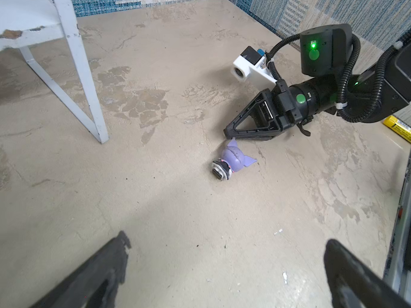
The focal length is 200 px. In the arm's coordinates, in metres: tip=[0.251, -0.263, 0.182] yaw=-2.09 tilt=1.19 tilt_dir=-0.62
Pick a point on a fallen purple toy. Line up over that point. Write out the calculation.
Fallen purple toy: pixel (232, 161)
Going straight down, the gripper lands at: (187, 292)
Error right in the image ≈ 0.045 m
Error up in the image ≈ 0.142 m
Image right, in the arm's axes = (cos(yaw), sin(yaw)) = (cos(-2.09), sin(-2.09)) = (-0.496, -0.868)
Image up, in the arm's axes = (-sin(yaw), cos(yaw)) = (0.868, -0.496)
Move = error right × image right + error up × image up = 0.045 × (-0.496, -0.868) + 0.142 × (0.868, -0.496) = (0.101, -0.109) m
New position = tip + move = (0.251, -0.263) + (0.101, -0.109) = (0.352, -0.372) m
Length of the move = √(0.101² + (-0.109)²) = 0.149 m
Lined up before the move (within 0.02 m)? 0.149 ≥ 0.02, so no
